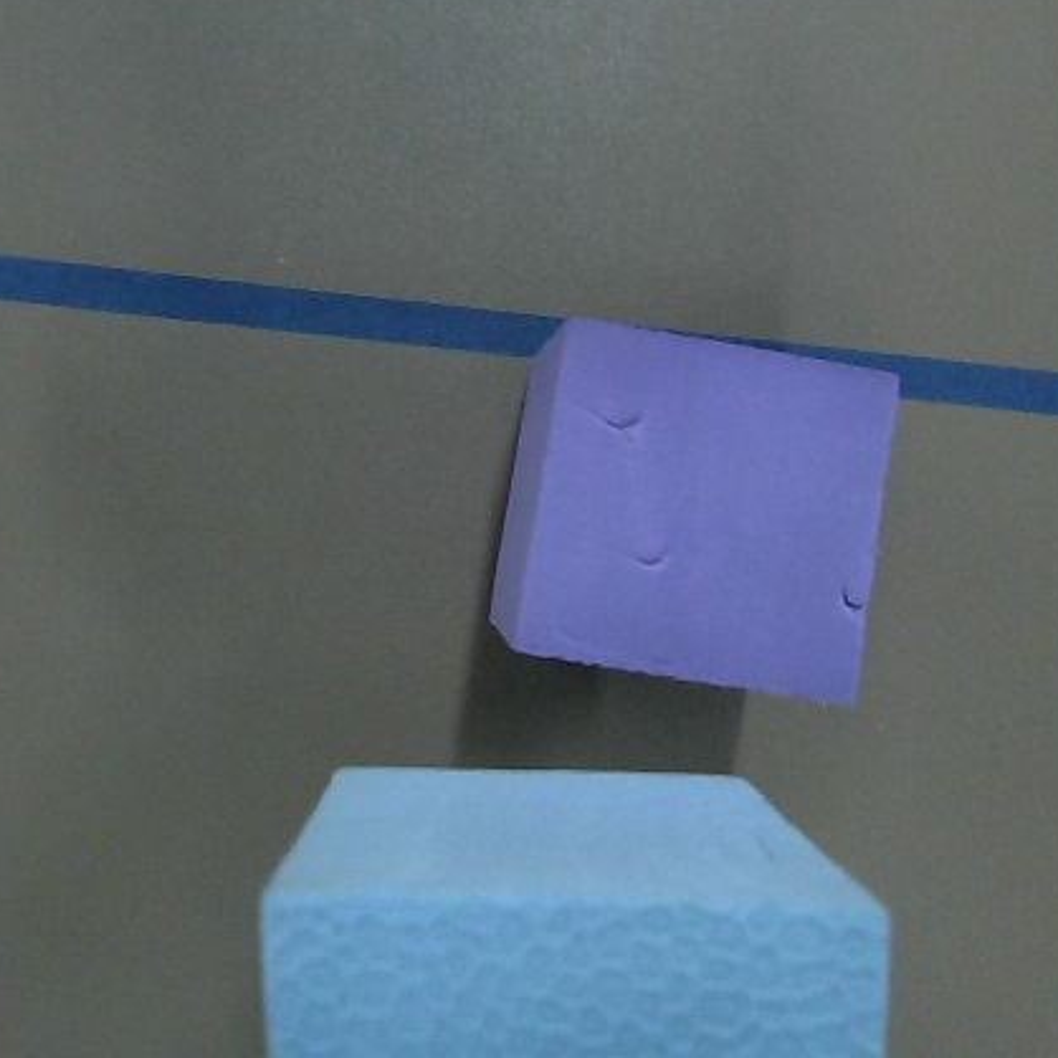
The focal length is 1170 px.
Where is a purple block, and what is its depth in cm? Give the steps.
Position in the image: (689, 537)
Edge pixels: (669, 674), (723, 344)
Apparent span = √((723 − 669)² + (674 − 344)²) = 334 px
True span ≈ 5.9 cm
Depth = focal length × true span ÷ apparent span = 1170 × 5.9 ÷ 334 = 20.7 cm
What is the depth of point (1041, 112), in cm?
27.6
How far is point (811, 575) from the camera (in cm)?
20.5
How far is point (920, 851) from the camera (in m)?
0.262
